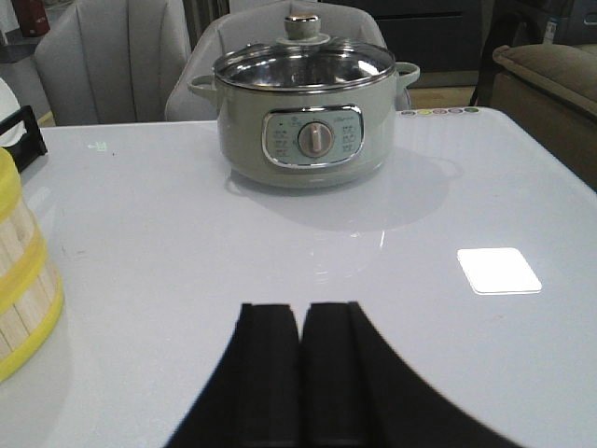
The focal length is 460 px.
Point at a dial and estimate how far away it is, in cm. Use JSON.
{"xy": [315, 137], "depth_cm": 52.7}
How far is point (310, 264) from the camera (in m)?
0.471
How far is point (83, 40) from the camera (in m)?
1.400
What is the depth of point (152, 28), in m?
1.355
